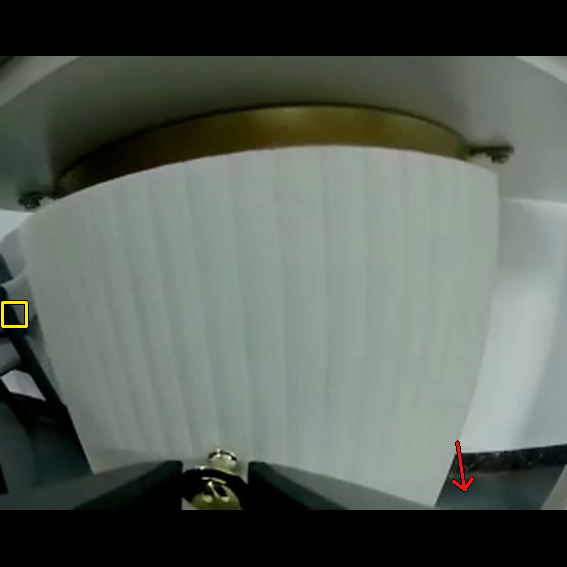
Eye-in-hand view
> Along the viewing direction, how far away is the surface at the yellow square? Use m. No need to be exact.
About 0.50 m from the camera.
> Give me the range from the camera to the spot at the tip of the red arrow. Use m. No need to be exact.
Estimated at 0.68 m.
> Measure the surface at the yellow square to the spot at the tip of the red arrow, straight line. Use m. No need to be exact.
Approximately 1.33 m.
